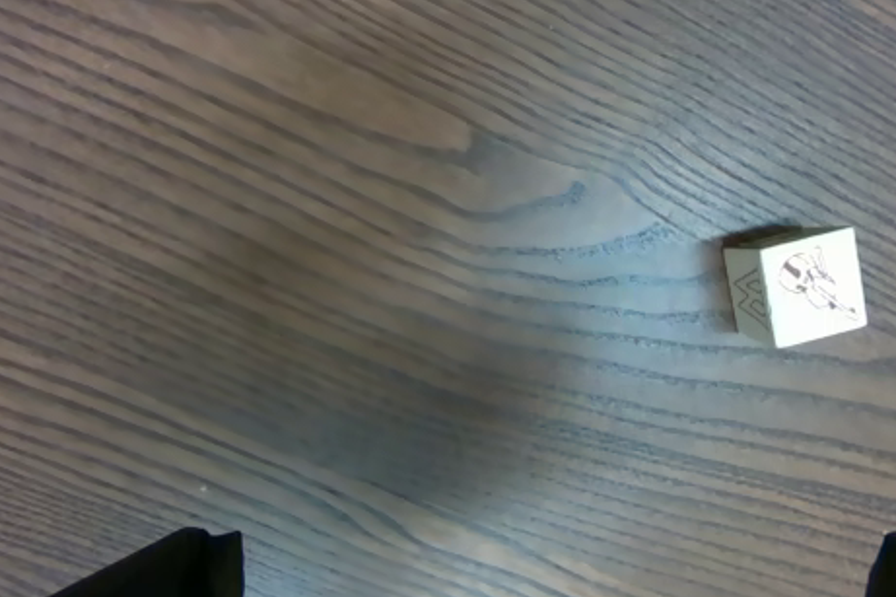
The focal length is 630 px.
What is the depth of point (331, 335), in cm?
20.7
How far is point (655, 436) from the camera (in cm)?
22.3
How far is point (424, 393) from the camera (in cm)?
21.3
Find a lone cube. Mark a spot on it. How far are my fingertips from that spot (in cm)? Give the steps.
Where the fingertips would meet: at (525, 567), depth ≈ 9.5 cm
Lone cube: at (795, 286), depth ≈ 18.8 cm
Ahead = object depth - fingertip depth = 18.8 - 9.5 = 9.3 cm
Right of the fingertips ≈ 8.0 cm
Down from the fingertips ≈ -5.1 cm
Distance = sqrt(ahead^2 + right^2 + down^2) = sqrt(9.3^2 + 8.0^2 + (-5.1)^2) = 13.3 cm
